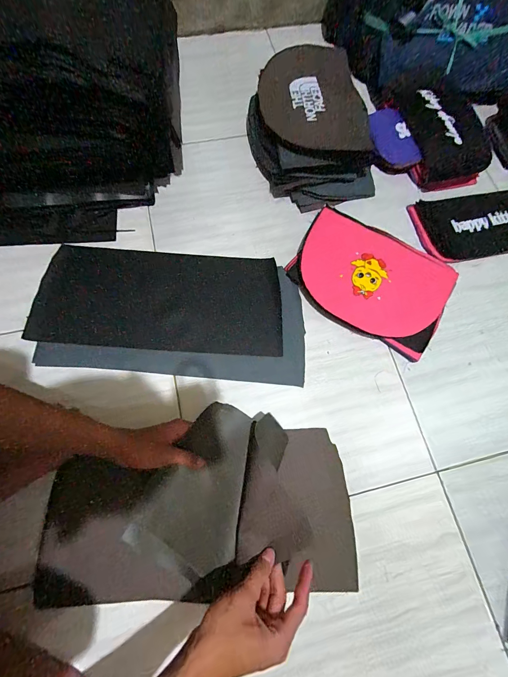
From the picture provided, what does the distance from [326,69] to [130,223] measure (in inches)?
23.02

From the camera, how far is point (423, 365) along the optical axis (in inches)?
22.46

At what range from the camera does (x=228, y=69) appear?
851 millimetres

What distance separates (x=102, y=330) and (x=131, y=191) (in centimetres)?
29.7

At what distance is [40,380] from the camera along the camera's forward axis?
1.767ft

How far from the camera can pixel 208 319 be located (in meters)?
0.595

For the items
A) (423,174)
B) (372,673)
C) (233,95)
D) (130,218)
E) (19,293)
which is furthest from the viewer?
(233,95)

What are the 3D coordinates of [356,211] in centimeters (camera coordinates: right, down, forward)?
(23.2, -28.8, 69.1)

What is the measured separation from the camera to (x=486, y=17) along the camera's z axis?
71.0 cm

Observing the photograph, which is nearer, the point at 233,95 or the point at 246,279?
the point at 246,279

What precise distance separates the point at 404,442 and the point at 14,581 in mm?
623

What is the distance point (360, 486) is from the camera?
1.641 feet

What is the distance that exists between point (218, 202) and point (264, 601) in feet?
2.311

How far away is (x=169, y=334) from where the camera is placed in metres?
0.585

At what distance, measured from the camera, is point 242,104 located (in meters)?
0.907

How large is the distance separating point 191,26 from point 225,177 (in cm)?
52.4

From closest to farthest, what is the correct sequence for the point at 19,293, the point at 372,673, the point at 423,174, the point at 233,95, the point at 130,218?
the point at 372,673, the point at 19,293, the point at 130,218, the point at 423,174, the point at 233,95

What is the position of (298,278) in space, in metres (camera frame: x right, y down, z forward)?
(0.086, -0.117, 0.595)

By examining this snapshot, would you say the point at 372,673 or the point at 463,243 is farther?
the point at 463,243

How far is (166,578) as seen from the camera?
441 mm

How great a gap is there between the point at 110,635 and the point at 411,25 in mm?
1330

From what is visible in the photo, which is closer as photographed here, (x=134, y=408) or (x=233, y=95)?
(x=134, y=408)

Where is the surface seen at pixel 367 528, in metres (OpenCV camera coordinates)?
(0.178, 0.298, 0.481)
